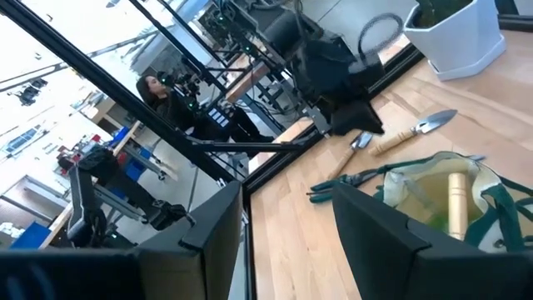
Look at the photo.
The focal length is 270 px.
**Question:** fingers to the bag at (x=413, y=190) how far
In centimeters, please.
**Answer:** 26.7

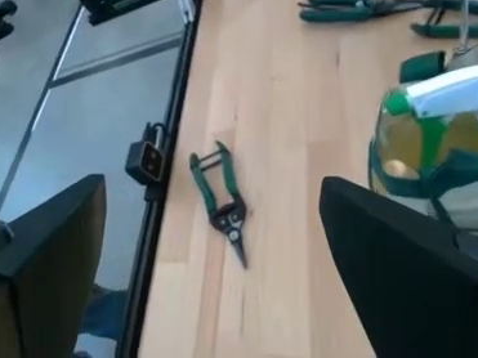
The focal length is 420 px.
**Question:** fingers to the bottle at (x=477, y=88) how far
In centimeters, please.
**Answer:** 25.5

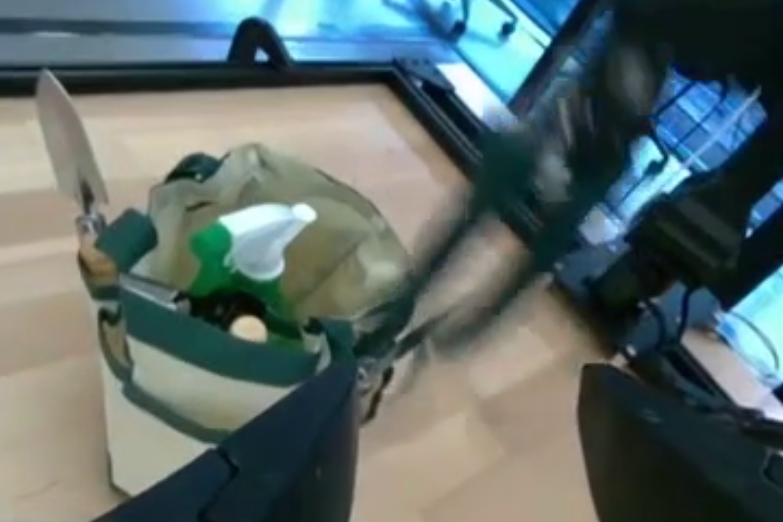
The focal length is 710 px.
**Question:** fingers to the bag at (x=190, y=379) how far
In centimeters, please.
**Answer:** 23.0

